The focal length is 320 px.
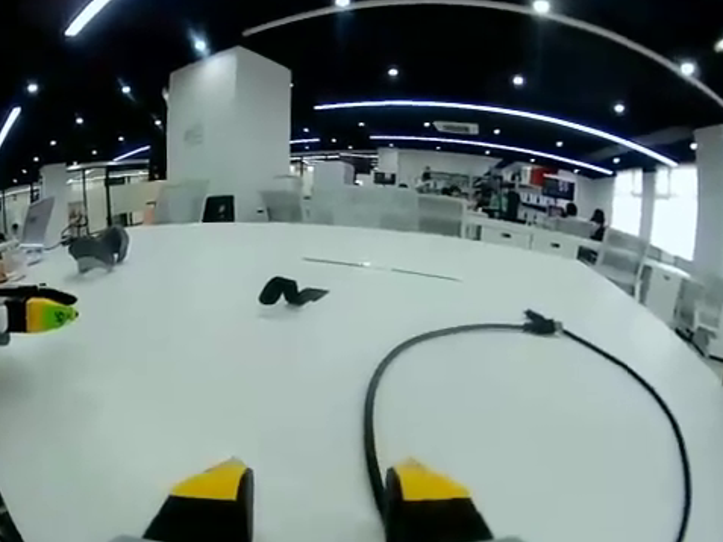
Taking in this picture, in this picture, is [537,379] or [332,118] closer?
[537,379]

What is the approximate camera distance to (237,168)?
2925 millimetres

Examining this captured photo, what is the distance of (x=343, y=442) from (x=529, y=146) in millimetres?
7335

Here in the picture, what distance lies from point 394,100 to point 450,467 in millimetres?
5774

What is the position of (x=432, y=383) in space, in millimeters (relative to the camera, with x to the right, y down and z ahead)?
(57, 85, 231)

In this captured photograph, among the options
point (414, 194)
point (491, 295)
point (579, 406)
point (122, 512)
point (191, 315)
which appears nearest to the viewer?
point (122, 512)

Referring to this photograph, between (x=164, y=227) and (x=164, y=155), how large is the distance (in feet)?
8.10

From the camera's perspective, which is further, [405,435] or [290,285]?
[290,285]

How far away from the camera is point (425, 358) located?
0.27 meters

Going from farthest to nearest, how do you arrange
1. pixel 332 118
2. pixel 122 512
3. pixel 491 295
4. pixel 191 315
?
pixel 332 118 > pixel 491 295 > pixel 191 315 > pixel 122 512

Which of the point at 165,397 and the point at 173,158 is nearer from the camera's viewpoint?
the point at 165,397

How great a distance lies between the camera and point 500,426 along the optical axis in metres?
0.18

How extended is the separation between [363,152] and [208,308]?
6368mm

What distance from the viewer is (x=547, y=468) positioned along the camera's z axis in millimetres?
140

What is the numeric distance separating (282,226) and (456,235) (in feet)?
4.91

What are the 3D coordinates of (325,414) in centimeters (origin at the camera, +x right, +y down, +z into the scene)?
(-2.2, 9.2, 18.9)

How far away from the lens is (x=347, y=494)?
127mm

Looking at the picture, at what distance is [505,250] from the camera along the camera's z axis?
3.221 ft

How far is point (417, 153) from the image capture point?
647.8cm

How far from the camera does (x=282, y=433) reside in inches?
6.54

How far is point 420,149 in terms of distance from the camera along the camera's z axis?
6.44m

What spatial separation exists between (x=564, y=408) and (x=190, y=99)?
3844mm

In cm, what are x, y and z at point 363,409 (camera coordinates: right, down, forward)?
(0.3, 9.1, 19.6)
